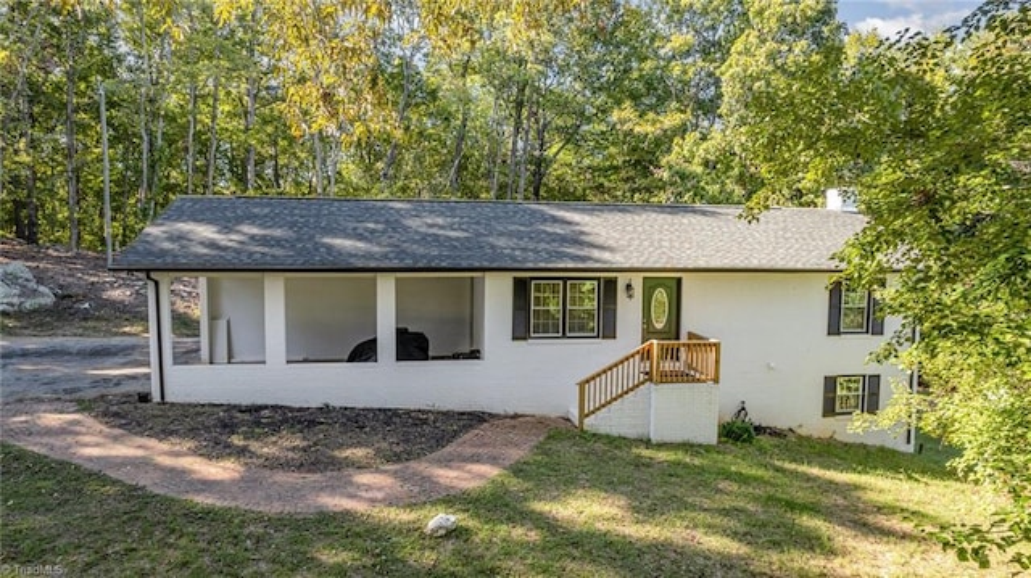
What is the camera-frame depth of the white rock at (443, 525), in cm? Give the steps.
Opposite edges: (425, 533), (456, 516)
Real size parallel to the image plane ≈ 33.0 cm
Apparent size = √((456 − 425)² + (533 − 516)²) = 35 px
Focal length ≈ 590 px
Distance = focal length × real size ÷ apparent size = 590 × 33.0 ÷ 35 = 556.3 cm
